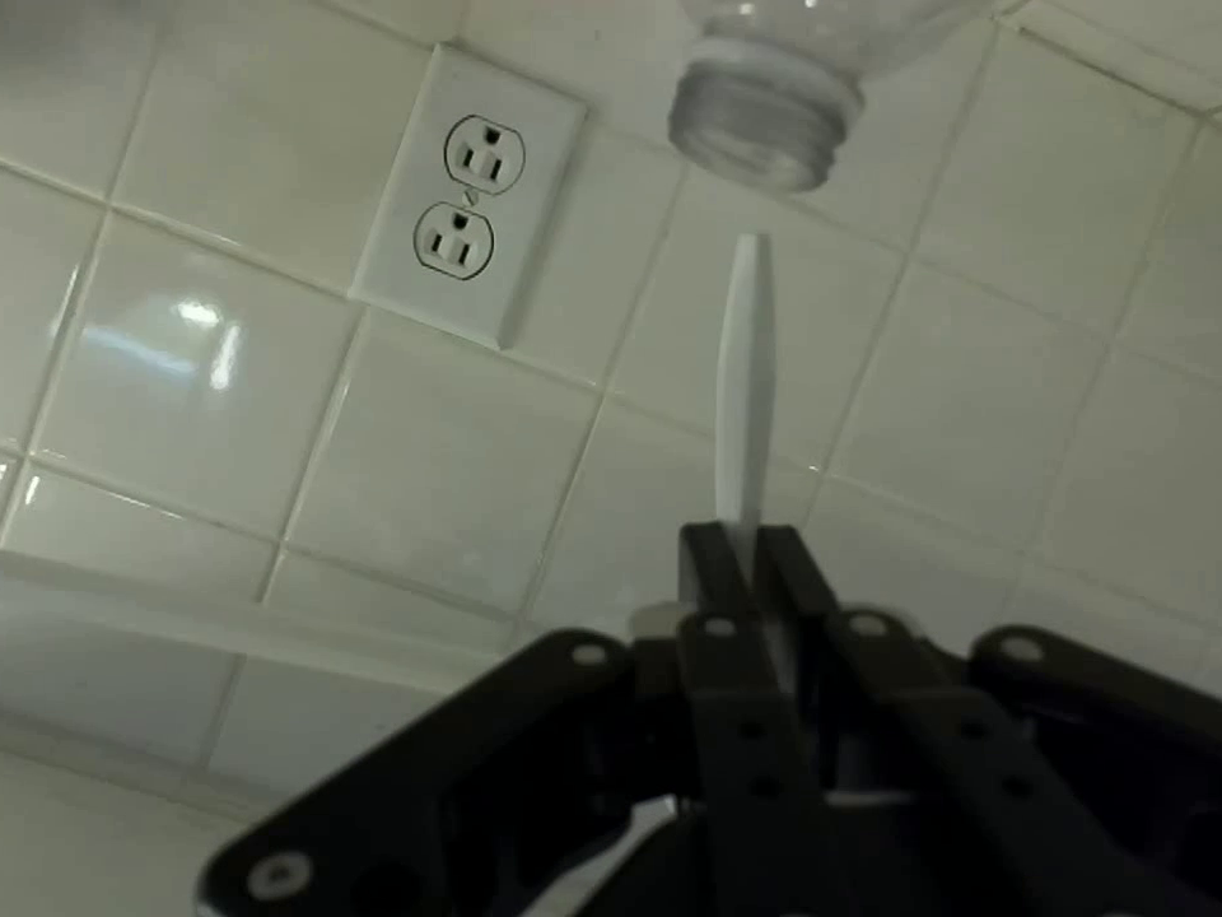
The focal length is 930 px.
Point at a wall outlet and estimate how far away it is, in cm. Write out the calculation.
Position in the image: (491, 129)
Edges: (424, 322), (511, 74)
Size in pixels = √((511 − 424)² + (322 − 74)²) = 263 px
True size ≈ 11.1 cm
Distance = focal length × true size ÷ size in pixels = 930 × 11.1 ÷ 263 = 39.3 cm
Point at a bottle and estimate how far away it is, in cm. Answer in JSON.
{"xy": [797, 112], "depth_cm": 13.0}
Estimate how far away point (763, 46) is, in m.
0.127
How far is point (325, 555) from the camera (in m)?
0.413
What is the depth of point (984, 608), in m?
0.454
